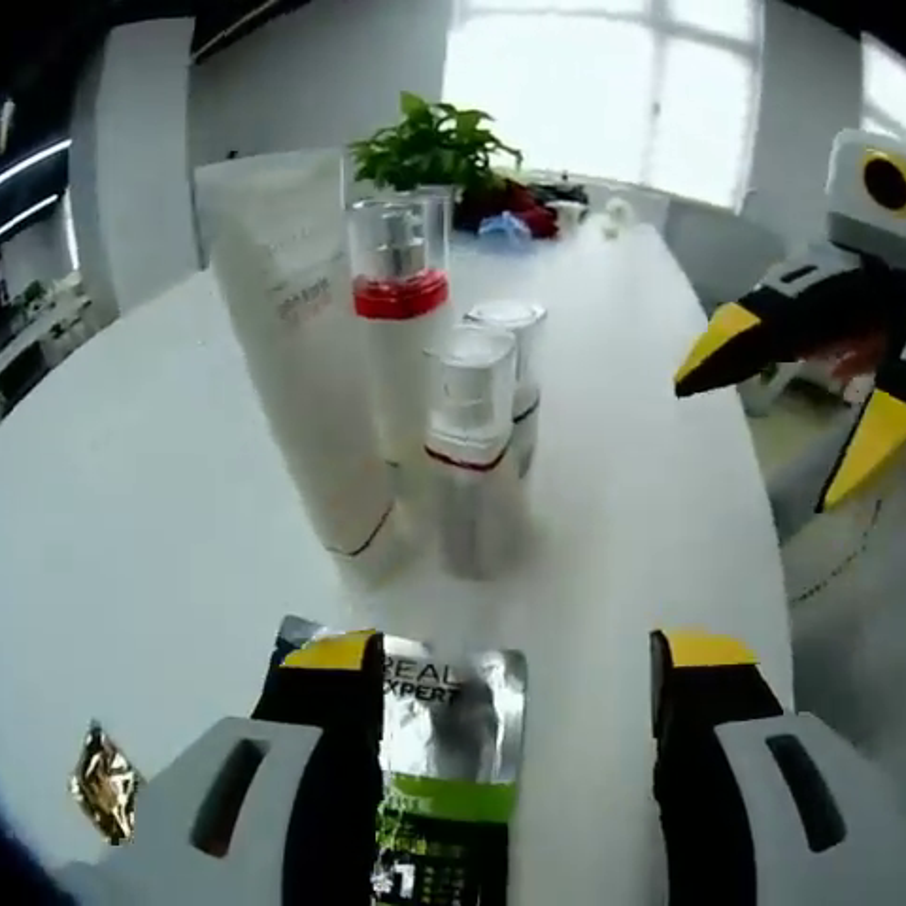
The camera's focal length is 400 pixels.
<question>Viewed upside down, would the small white bottle at x=476, y=495 look lower in the photo than the plant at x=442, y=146?
[a] yes
[b] no</question>
<answer>b</answer>
<question>Pulled directly away from the camera, would the plant lead the way ahead of the small white bottle at x=476, y=495?
[a] yes
[b] no</question>
<answer>a</answer>
<question>If a horizontal line swept up the image from its bottom edge, which would it touch first, the plant or the small white bottle at x=476, y=495?
[a] the small white bottle
[b] the plant</question>
<answer>a</answer>
